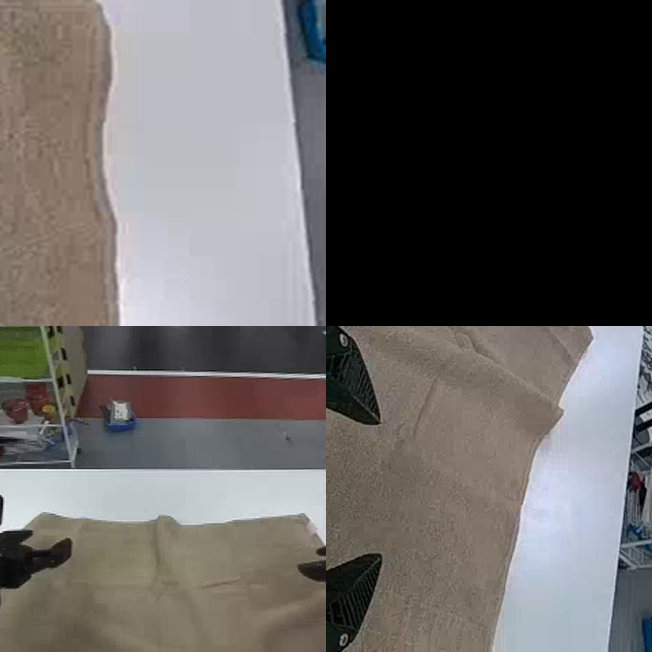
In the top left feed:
Say the depth of the spot at column 84, row 124. In inches, please. 11.6 inches
I need to know if the spot at column 227, row 93 is closer than 9 inches to the camera. Yes or no? No
What's the depth to the spot at column 254, row 51? In inches, please. 15.4 inches
Need to know how much deeper the spot at column 254, row 73 is than the spot at column 90, row 1. In inches, please. 3.9 inches
Checking: how far is the spot at column 17, row 143 from my camera right now? In inches, please. 10.5 inches
What's the depth to the spot at column 26, row 254? In inches, please. 10.7 inches
